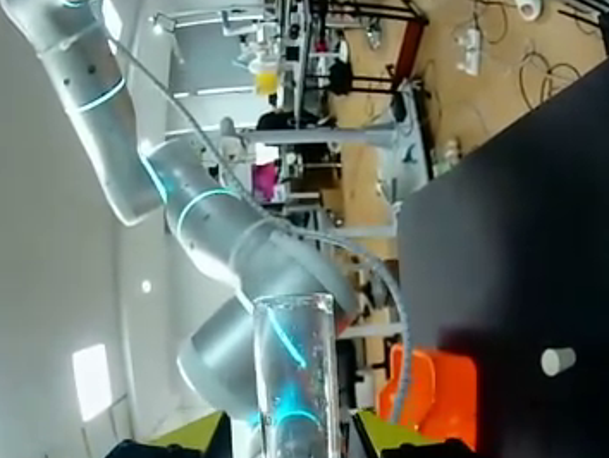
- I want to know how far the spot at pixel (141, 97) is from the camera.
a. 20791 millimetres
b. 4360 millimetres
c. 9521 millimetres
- b
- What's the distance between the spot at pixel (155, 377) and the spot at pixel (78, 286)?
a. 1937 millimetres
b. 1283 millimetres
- a
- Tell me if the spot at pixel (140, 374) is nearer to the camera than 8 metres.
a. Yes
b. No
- a
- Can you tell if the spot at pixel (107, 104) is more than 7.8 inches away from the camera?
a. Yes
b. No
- a
